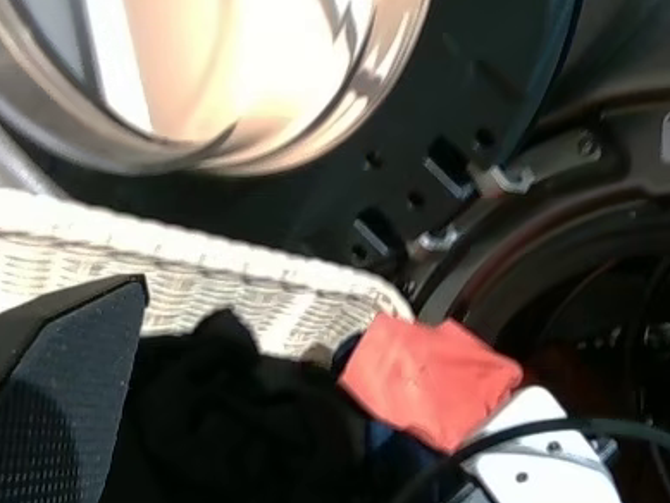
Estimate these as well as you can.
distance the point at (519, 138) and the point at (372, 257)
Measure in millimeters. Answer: Just about 109 mm.
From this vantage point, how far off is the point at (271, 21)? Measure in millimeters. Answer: Approximately 314 mm.
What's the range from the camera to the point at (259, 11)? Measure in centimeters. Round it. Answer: 31 cm, roughly.
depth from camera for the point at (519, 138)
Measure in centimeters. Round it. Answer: Approximately 33 cm.
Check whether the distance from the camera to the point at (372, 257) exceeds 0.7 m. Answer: No
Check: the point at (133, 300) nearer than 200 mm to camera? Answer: Yes
